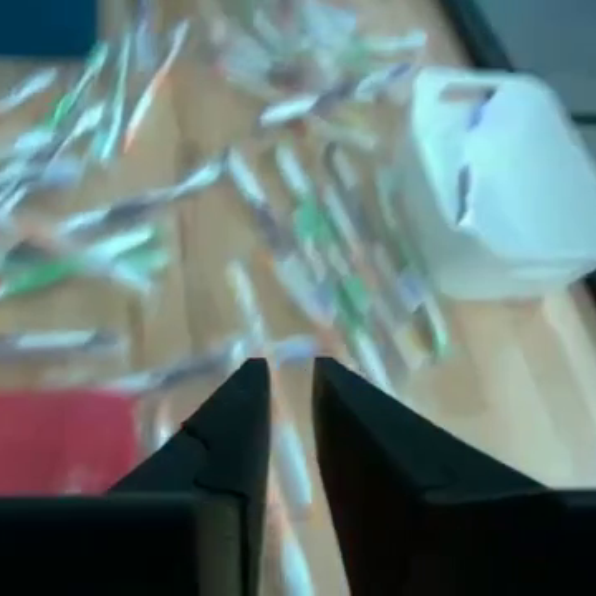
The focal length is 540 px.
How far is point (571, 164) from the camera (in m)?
0.454
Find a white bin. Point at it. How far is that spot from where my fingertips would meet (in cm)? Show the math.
Where the fingertips would meet: at (301, 385), depth ≈ 10.9 cm
White bin: at (515, 234), depth ≈ 48.8 cm
Ahead = object depth − fingertip depth = 48.8 − 10.9 = 37.9 cm
Right of the fingertips ≈ 23.2 cm
Down from the fingertips ≈ -7.2 cm
Total distance = √(ahead² + right² + down²) = √(37.9² + 23.2² + (-7.2)²) = 45.0 cm
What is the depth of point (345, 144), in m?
0.508
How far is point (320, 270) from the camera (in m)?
0.432
